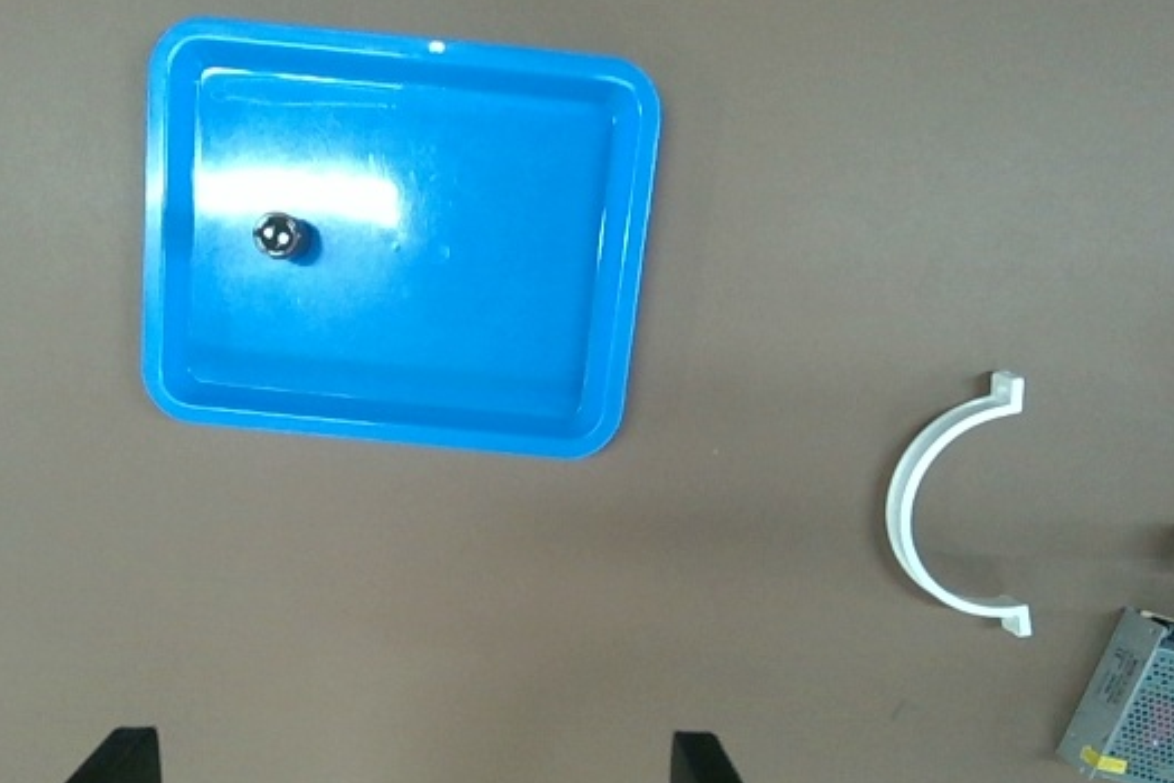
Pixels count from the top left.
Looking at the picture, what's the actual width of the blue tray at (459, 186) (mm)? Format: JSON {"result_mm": 332}
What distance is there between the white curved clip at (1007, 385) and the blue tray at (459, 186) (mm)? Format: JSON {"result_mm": 408}
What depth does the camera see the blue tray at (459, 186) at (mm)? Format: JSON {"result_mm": 596}
